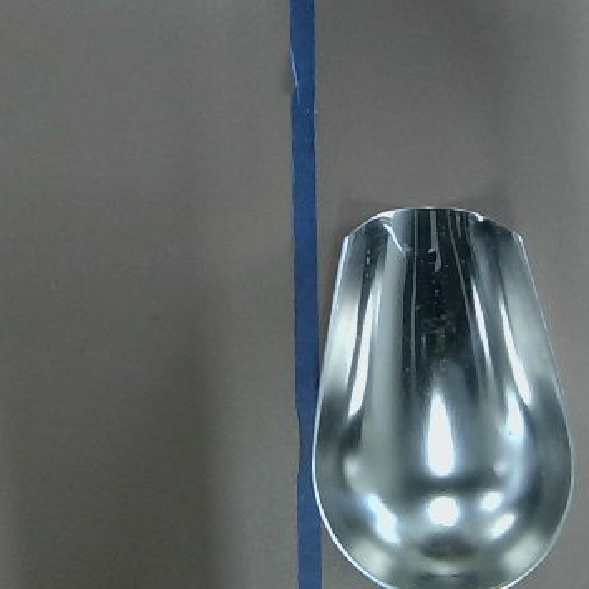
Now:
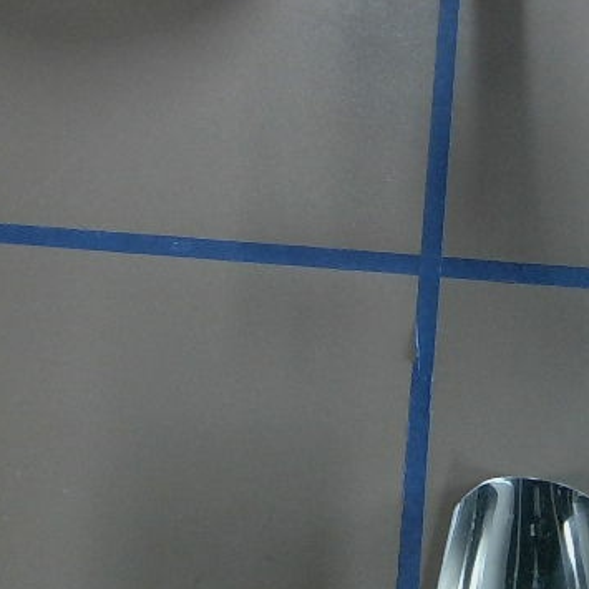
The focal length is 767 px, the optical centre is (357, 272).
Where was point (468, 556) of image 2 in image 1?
[361, 294]
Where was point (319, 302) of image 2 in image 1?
[177, 34]
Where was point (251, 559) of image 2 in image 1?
[137, 322]
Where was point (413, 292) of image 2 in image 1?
[285, 13]
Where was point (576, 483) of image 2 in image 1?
[476, 207]
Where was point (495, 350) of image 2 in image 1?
[382, 72]
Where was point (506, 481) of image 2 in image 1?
[400, 214]
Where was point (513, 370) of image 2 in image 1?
[404, 93]
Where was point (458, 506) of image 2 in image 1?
[346, 244]
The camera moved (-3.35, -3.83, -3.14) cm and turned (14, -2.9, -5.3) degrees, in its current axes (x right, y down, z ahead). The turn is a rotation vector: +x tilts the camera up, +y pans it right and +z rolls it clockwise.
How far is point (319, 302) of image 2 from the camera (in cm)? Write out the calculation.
Match in image 1: (177, 34)
Lens distortion: small
Corrected for the turn = (177, 34) rotated by (-14, 2.9, 5.3) degrees = (238, 217)
Parallax in y = 217 - 302 = -85 px
Pixels from centre = 217 - 272 = -55 px
Depth = (focal length × move down - pixels from centre × move ahead) / parallax = (767 × (-3.83) - (-55) × (-3.14)) / (-85) = (-2937.61 - 172.7) / (-85) = -3110.31 / (-85) = 36.6 cm
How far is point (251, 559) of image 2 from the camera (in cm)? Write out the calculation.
Match in image 1: (137, 322)
Lens distortion: small
Corrected for the turn = (137, 322) rotated by (-14, 2.9, 5.3) degrees = (157, 495)
Parallax in x = 157 - 251 = -94 px
Pixels from centre = 157 - 357 = -200 px
Depth = (focal length × move right - pixels from centre × move ahead) / parallax = (767 × (-3.35) - (-200) × (-3.14)) / (-94) = (-2569.45 - 628) / (-94) = -3197.45 / (-94) = 34.0 cm
